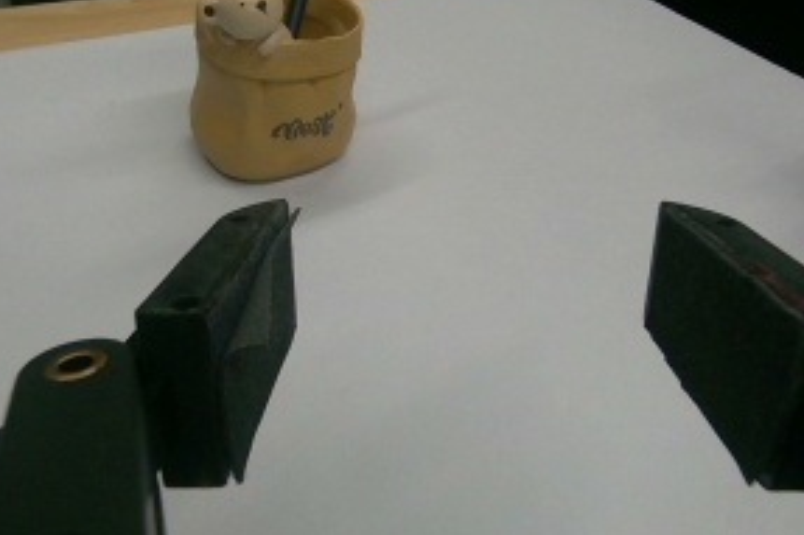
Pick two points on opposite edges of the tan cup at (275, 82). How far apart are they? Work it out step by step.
Physical size ≈ 7.5 cm
Opposite edges: (196, 77), (352, 88)
Size in the image = sqrt((352 - 196)^2 + (88 - 77)^2) = 156 px
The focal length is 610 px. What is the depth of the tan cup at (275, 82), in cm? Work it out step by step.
Depth = focal length * physical size / size in the image = 610 * 7.5 / 156 = 29.3 cm
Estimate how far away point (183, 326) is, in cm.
6.7
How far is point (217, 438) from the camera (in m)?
0.072
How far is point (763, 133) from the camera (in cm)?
45.7
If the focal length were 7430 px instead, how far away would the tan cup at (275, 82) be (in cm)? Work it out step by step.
Depth = focal length * physical size / size in the image = 7430 * 7.5 / 156 = 357.2 cm
